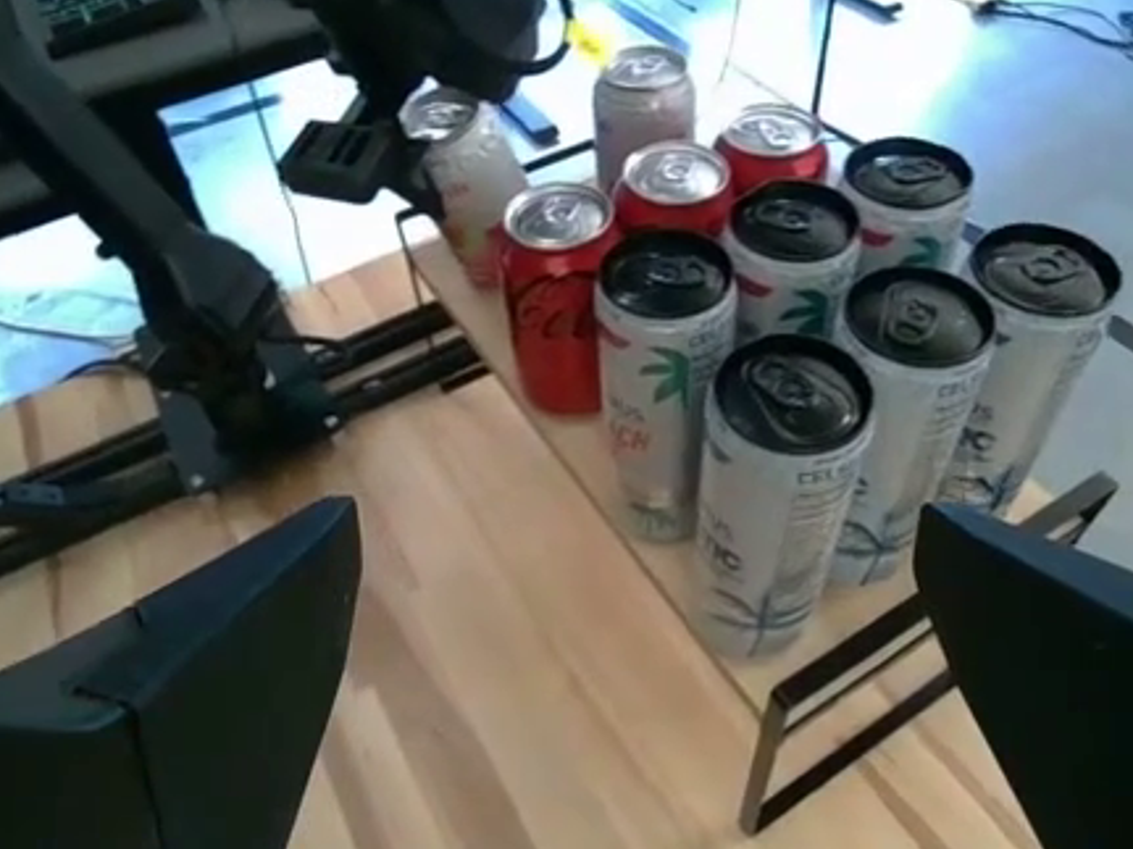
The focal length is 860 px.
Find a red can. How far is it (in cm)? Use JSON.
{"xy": [558, 216], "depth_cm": 42.4}
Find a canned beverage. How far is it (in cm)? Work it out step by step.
Location: (787, 413)
Edge pixels: (702, 474), (842, 520)
Size in the image = sqrt((842 - 702)^2 + (520 - 474)^2) = 147 px
Actual size ≈ 5.2 cm
Distance = focal length * actual size / size in the image = 860 * 5.2 / 147 = 30.4 cm
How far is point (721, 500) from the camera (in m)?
0.31
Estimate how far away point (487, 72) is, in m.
0.41
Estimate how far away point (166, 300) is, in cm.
55.9
